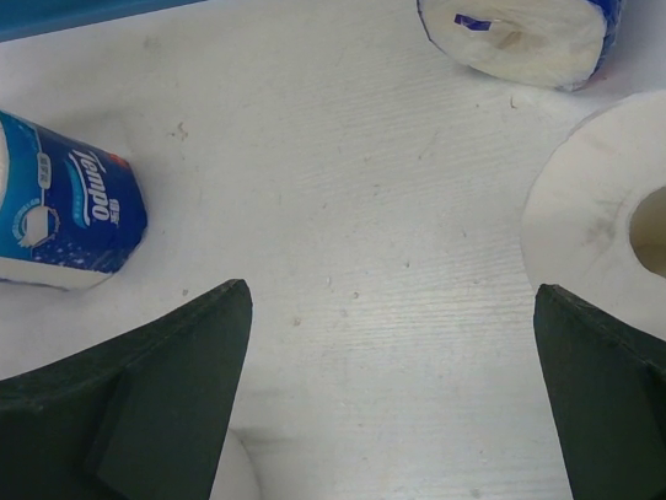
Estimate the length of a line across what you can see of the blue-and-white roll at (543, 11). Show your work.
True size: about 9.9 cm
Edges: (419, 11), (619, 11)
Size in the image = 619 - 419 = 200 px
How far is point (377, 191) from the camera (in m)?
0.34
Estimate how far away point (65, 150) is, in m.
0.35
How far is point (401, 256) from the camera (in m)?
0.33
